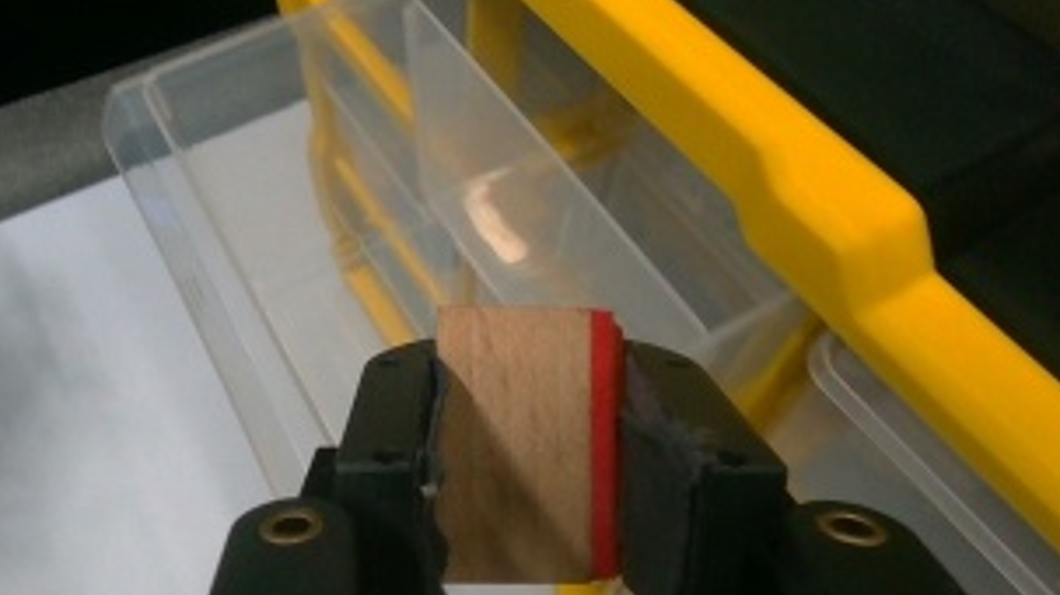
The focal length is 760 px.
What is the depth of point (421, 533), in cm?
7.6
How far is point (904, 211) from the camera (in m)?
0.119
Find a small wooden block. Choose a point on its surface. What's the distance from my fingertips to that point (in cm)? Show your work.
Where the fingertips would meet: at (510, 411), depth ≈ 11.2 cm
Small wooden block: at (526, 358), depth ≈ 9.7 cm
Forward = object depth - fingertip depth = 9.7 - 11.2 = -1.5 cm
Right of the fingertips ≈ 0.1 cm
Down from the fingertips ≈ -0.8 cm
Straight-line distance = √(forward² + right² + down²) = √((-1.5)² + 0.1² + (-0.8)²) = 1.7 cm
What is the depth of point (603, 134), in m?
0.259
